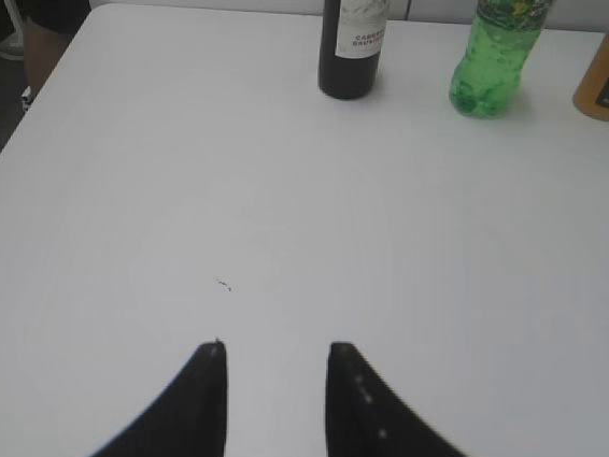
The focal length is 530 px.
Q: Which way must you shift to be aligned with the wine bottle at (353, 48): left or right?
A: right
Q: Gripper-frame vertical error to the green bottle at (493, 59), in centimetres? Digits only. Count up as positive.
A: 6
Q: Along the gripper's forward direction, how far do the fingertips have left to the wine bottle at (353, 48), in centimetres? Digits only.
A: 40
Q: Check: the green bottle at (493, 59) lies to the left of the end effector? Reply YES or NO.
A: NO
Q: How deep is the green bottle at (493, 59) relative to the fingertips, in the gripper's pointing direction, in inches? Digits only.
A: 15
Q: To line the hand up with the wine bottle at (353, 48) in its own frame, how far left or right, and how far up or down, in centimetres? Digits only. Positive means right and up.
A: [7, 7]
